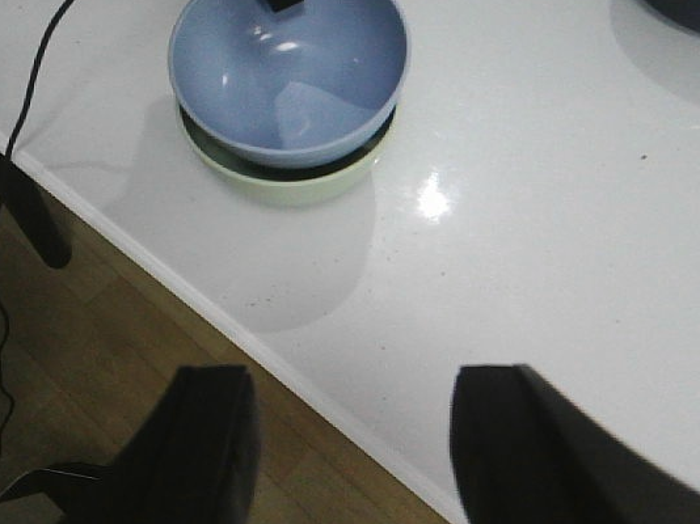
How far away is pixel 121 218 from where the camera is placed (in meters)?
0.412

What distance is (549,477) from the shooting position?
0.086 meters

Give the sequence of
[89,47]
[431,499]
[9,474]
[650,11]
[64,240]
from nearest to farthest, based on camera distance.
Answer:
[431,499], [89,47], [650,11], [9,474], [64,240]

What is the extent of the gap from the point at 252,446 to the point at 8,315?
1268mm

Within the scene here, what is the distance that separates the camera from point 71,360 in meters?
1.171

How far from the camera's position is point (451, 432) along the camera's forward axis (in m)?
0.114

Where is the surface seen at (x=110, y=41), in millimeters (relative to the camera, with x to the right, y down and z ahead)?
(-180, -166, 480)

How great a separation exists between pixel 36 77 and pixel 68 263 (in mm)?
869

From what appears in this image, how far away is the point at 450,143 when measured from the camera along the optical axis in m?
0.446

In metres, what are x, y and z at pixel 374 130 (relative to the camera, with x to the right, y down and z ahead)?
(0.014, -0.074, 0.362)

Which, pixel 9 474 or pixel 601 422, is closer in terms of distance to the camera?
pixel 601 422

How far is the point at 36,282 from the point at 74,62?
0.886 meters

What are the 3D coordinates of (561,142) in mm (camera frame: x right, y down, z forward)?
(147, -83, 449)

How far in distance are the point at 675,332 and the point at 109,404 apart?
3.255 feet

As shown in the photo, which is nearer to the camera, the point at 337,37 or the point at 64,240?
the point at 337,37

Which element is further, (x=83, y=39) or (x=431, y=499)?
(x=83, y=39)

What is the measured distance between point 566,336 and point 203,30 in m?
0.281

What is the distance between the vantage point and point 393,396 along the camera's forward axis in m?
0.365

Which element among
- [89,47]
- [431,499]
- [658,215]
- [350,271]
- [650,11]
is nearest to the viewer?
[431,499]

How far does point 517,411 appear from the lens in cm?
9.8

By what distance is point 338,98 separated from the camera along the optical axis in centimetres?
41.8

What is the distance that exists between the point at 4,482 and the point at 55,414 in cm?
12.7

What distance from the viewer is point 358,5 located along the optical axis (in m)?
0.387
